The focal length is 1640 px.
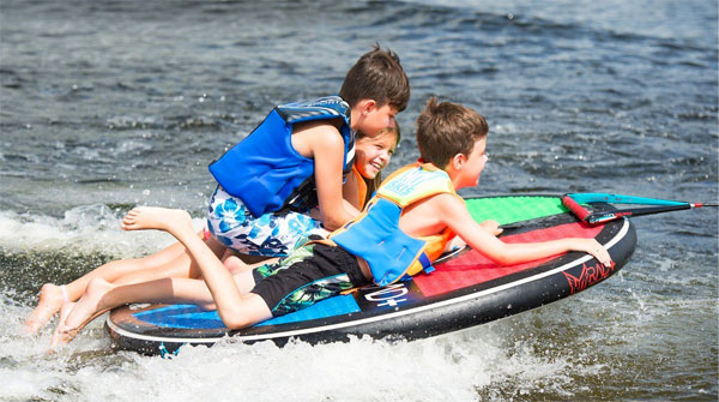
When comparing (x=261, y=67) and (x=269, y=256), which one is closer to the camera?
(x=269, y=256)

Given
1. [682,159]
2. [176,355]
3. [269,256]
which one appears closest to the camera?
[176,355]

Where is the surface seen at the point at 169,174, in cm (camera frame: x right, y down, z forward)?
(-191, -26, 1647)

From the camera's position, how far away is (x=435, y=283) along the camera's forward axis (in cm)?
900

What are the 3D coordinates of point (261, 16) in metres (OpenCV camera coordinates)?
(-1.94, -3.66, 32.53)

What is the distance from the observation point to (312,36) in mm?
29547

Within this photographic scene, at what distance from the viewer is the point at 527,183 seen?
16500mm

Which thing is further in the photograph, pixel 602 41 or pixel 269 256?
pixel 602 41

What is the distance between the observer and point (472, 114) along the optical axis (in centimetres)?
894

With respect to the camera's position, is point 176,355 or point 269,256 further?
point 269,256

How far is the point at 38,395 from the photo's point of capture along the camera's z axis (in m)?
8.05

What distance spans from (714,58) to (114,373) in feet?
68.2

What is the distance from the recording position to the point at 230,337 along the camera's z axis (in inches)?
324

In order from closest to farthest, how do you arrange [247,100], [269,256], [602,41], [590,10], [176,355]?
[176,355], [269,256], [247,100], [602,41], [590,10]

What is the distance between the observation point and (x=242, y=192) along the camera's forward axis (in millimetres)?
9180

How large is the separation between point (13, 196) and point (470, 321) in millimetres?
7190

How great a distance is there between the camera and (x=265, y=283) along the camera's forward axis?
856 cm

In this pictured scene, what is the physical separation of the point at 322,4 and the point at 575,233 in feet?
79.9

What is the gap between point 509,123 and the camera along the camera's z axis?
20.4 meters

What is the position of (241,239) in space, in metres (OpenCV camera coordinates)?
(-0.67, 0.22, 9.37)

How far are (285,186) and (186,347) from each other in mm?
1323

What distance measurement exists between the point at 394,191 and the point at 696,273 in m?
4.29

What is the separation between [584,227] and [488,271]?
1192 mm
